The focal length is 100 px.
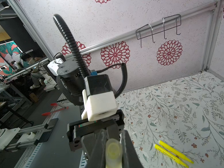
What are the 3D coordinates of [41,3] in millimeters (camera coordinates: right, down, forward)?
(-394, -419, 538)

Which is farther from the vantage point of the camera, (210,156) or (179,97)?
(179,97)

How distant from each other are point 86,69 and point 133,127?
47.7 cm

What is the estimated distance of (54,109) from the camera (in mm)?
919

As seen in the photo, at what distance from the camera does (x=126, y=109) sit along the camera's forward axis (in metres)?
0.638

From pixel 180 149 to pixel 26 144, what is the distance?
0.932m

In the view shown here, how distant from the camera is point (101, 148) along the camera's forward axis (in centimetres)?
6.3

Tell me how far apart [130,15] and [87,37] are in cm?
29.5

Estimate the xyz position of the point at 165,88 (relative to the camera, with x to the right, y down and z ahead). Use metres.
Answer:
(0.365, 0.030, 0.653)

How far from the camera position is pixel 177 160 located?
1.189ft

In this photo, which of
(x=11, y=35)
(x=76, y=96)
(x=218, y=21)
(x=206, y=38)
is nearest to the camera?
(x=76, y=96)

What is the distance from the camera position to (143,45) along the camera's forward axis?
0.637m

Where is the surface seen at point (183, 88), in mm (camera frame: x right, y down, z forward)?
(457, 28, 601)

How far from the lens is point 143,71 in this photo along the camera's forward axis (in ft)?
2.442

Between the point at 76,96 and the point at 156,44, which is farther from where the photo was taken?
the point at 156,44

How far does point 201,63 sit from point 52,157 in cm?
113.7

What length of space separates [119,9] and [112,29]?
4.08 inches

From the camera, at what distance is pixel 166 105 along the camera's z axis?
0.558 metres

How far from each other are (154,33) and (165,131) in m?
0.521

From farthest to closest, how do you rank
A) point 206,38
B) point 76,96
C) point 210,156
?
point 206,38
point 210,156
point 76,96

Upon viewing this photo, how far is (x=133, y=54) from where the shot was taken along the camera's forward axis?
26.55 inches

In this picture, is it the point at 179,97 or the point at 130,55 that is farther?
the point at 130,55

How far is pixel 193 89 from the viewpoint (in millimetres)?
573
